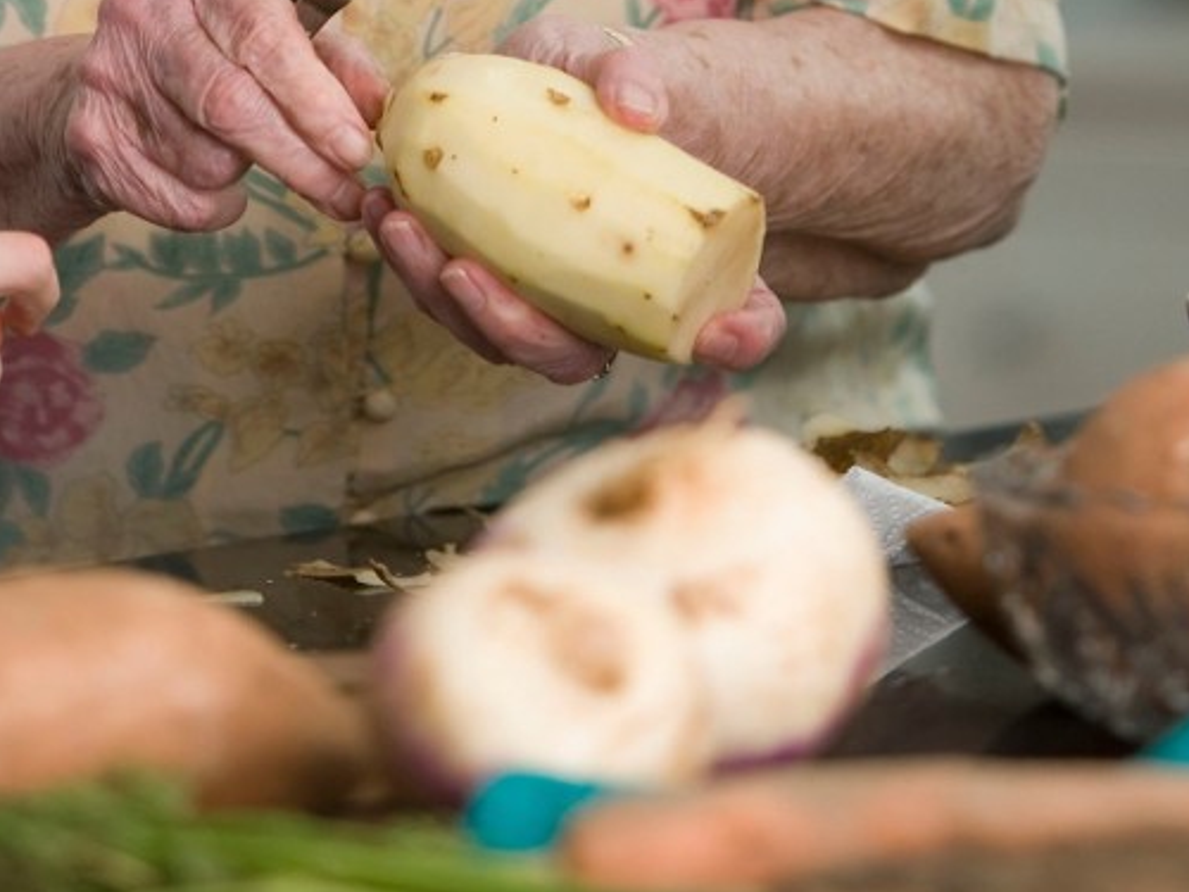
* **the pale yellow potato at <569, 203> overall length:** 13 cm
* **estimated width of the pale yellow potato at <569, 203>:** 6 cm
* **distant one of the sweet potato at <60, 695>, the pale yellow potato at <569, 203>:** The pale yellow potato
